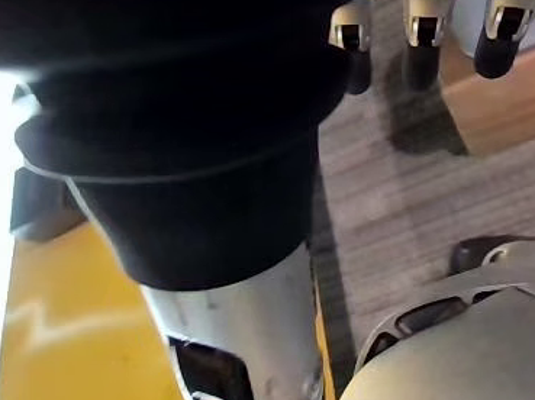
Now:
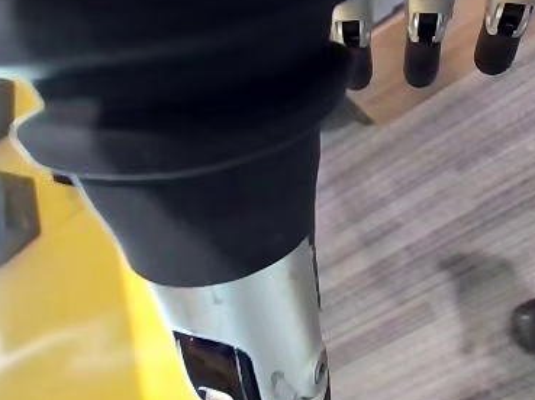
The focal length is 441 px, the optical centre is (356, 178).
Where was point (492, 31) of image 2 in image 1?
on the gripper
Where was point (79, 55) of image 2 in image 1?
on the gripper
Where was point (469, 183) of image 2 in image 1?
out of view
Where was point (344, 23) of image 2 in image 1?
on the gripper
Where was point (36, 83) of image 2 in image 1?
on the gripper
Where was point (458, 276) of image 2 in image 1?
out of view
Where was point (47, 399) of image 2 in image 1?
out of view
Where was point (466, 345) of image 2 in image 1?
out of view
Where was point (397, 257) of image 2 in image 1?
hidden
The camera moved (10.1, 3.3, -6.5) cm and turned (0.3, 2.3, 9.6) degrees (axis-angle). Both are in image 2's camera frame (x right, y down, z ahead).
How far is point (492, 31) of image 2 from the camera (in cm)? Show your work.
In image 1: it moves with the camera, so can't triangulate
Estimated depth ≈ 16.0 cm
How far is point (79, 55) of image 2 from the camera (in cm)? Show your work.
In image 1: it moves with the camera, so can't triangulate
Estimated depth ≈ 4.5 cm
